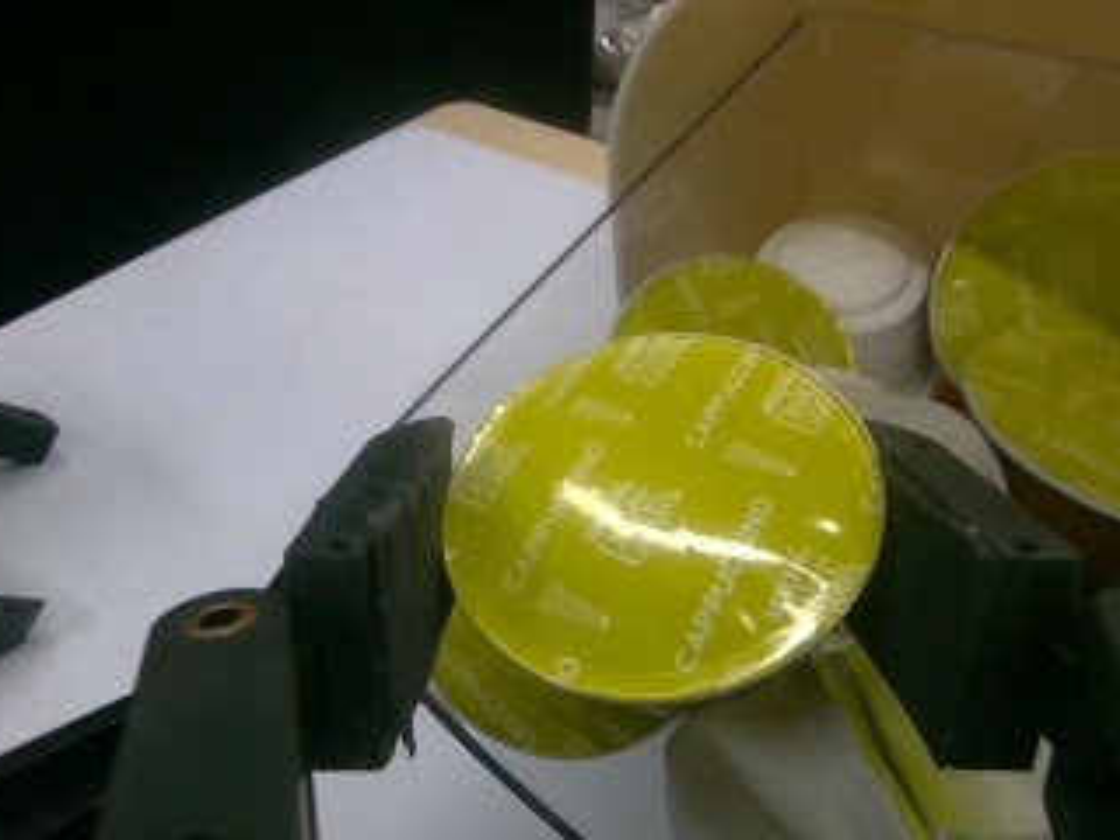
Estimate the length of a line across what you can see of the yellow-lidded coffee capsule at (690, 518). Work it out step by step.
Physical size: about 4.9 cm
Opposite edges: (446, 518), (880, 518)
Size in the image = 880 - 446 = 434 px
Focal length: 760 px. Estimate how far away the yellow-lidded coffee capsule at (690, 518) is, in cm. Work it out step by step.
Depth = focal length * physical size / size in the image = 760 * 4.9 / 434 = 8.6 cm
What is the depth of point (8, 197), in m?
0.682
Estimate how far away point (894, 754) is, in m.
0.110
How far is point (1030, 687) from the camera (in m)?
0.072
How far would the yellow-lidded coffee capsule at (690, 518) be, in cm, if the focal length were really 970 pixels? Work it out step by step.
Depth = focal length * physical size / size in the image = 970 * 4.9 / 434 = 11.0 cm
